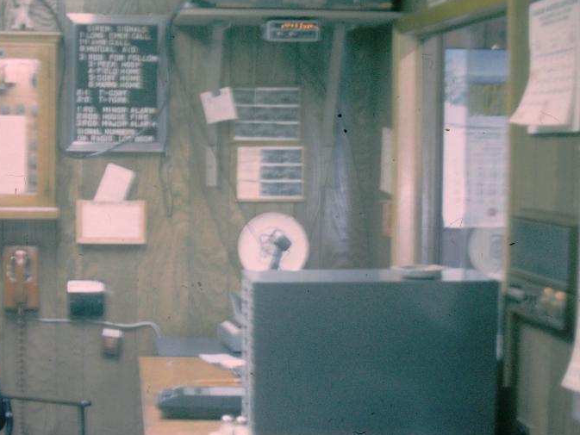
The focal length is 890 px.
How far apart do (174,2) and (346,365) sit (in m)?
1.85

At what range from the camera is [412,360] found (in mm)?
2176

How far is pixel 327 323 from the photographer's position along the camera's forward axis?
214cm

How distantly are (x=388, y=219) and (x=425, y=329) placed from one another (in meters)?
1.22

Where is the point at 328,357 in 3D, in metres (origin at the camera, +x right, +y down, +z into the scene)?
(0.09, 0.33, 2.15)

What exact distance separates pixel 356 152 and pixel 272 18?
0.69 meters

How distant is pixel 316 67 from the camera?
139 inches

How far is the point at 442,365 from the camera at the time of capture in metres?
2.19

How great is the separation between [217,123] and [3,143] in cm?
81

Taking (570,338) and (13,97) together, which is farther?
(13,97)

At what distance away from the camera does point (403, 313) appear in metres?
2.17

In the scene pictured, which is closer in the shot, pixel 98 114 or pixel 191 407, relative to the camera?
pixel 191 407

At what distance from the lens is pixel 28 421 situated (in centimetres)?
350

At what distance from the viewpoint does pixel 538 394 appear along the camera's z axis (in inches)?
84.2

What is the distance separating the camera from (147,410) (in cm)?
255

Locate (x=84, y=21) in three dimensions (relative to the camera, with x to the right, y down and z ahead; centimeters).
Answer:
(-79, -75, 338)

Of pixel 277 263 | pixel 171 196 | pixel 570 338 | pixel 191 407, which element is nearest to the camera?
pixel 570 338

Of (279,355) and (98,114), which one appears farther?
(98,114)

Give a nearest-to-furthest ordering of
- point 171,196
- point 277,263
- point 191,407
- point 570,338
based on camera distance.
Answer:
point 570,338, point 191,407, point 277,263, point 171,196

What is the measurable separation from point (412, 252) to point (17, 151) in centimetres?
151

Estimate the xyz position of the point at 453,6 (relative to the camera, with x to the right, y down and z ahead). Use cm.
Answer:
(49, -64, 268)

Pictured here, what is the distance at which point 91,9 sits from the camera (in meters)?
3.40

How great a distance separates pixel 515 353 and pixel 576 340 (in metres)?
0.34
